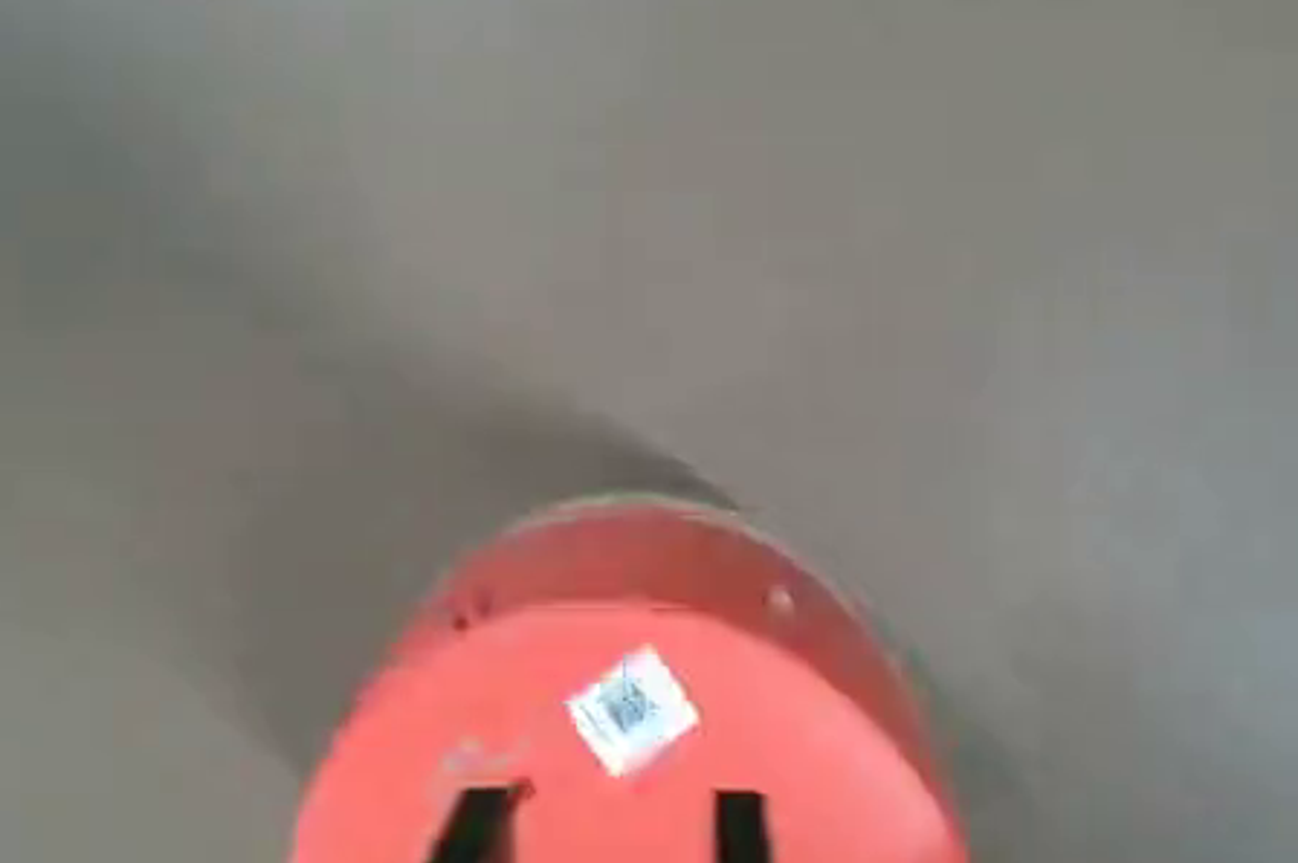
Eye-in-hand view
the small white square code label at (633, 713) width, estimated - 3 cm.
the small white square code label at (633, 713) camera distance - 27 cm.
